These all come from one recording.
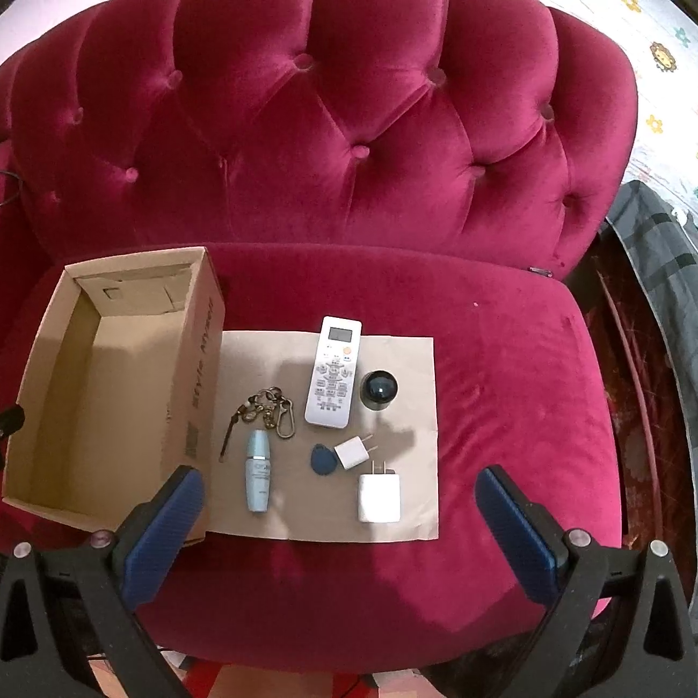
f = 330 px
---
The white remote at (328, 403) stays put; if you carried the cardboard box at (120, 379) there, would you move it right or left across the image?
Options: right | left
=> right
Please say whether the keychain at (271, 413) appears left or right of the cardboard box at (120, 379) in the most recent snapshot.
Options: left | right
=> right
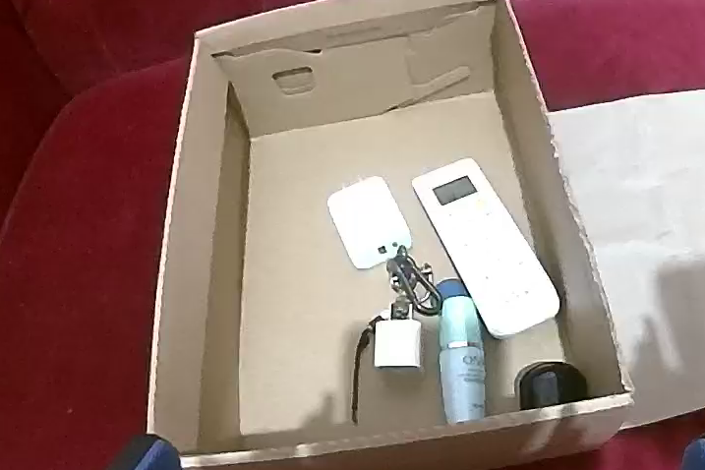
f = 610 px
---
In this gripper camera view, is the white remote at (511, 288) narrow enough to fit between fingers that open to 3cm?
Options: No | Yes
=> No
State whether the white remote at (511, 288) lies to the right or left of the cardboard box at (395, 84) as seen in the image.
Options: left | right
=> right
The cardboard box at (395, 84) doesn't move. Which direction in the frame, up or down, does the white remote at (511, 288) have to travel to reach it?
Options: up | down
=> up
